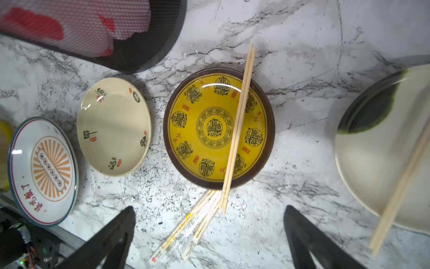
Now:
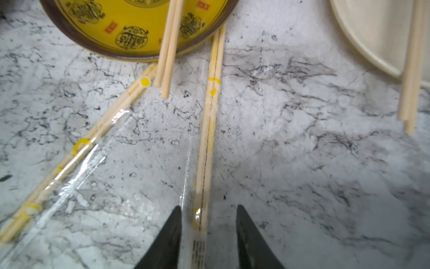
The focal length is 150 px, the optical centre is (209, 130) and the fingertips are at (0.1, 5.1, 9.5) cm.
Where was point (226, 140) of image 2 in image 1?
[259, 224]
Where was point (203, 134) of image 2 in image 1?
[247, 219]
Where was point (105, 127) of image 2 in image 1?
[197, 209]
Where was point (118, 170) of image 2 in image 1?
[205, 229]
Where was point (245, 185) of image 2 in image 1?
[269, 249]
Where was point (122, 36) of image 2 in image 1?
[201, 165]
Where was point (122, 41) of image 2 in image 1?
[202, 169]
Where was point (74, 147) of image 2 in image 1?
[186, 216]
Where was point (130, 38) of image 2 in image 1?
[205, 166]
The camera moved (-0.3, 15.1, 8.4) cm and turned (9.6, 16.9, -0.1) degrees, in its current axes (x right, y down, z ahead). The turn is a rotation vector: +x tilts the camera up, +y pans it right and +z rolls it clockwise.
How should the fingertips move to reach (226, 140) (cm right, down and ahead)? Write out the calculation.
Match in image 1: (259, 224)
Lens distortion: small, but non-square pixels can throw off triangulation
Depth: about 11.4 cm
Right of the camera = (x - centre x) * depth / focal length = (226 - 209) * 11.4 / 150 = 1.3 cm
Down from the camera = (y - centre y) * depth / focal length = (140 - 130) * 11.4 / 150 = 0.8 cm
From the fingertips = (right, down, depth) - fingertips = (1.3, 0.8, 11.4) - (0.1, 5.1, 9.5) = (1.2, -4.3, 1.9) cm
Would the fingertips close on that exact spot? no
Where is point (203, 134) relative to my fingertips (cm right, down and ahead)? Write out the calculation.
Match in image 1: (247, 219)
Lens distortion: small, but non-square pixels can throw off triangulation
Depth: about 11.4 cm
Right of the camera = (x - centre x) * depth / focal length = (203 - 209) * 11.4 / 150 = -0.5 cm
Down from the camera = (y - centre y) * depth / focal length = (134 - 130) * 11.4 / 150 = 0.3 cm
From the fingertips = (right, down, depth) - fingertips = (-0.5, 0.3, 11.4) - (0.1, 5.1, 9.5) = (-0.6, -4.8, 1.9) cm
Would the fingertips close on that exact spot? no
